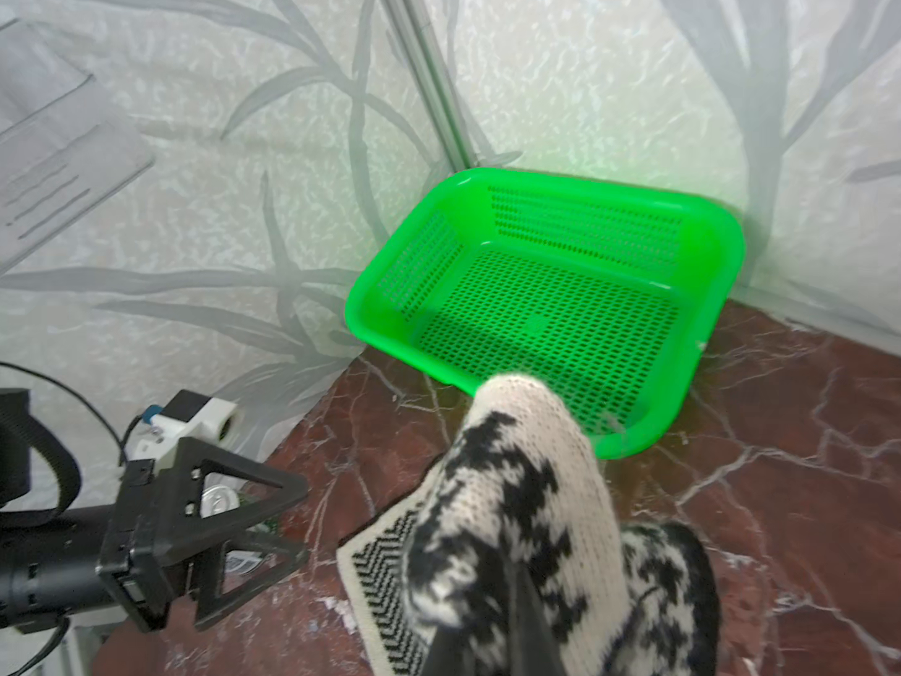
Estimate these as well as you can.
What depth does the camera see the basket at (550, 328) at? 489 millimeters
Estimate the left/right move needed to align the gripper with the basket at (550, 328). 69 millimeters to the right
